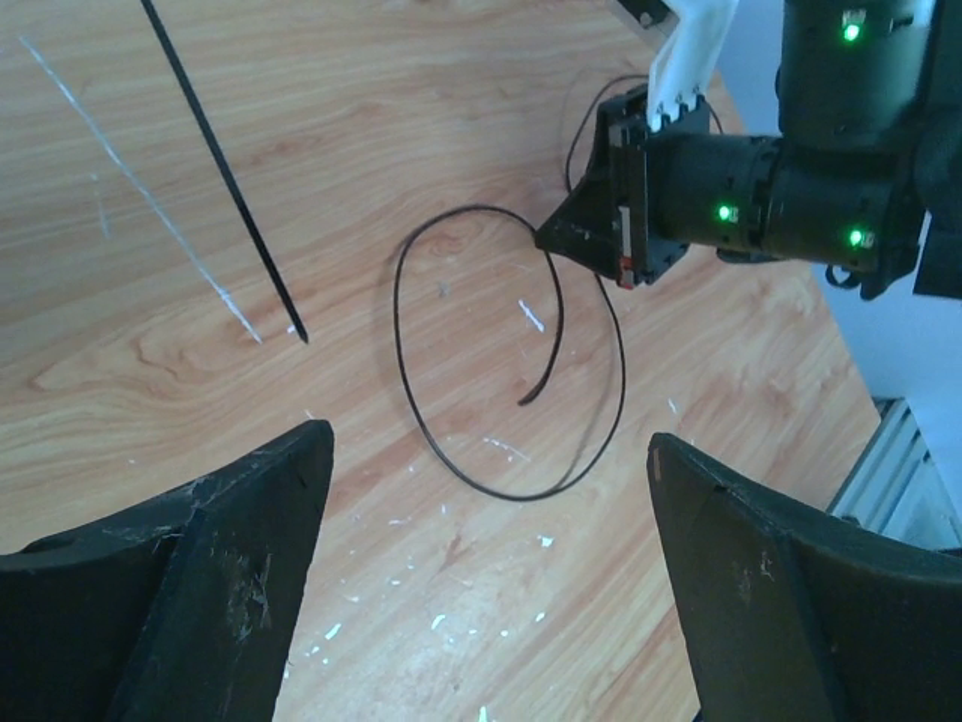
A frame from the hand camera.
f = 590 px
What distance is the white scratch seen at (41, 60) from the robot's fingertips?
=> 28.0 cm
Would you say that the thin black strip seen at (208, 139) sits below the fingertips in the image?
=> no
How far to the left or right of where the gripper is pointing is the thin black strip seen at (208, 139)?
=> 14.8 cm to the left
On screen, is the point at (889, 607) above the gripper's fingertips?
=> no
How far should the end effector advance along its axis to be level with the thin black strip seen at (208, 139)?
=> 19.5 cm
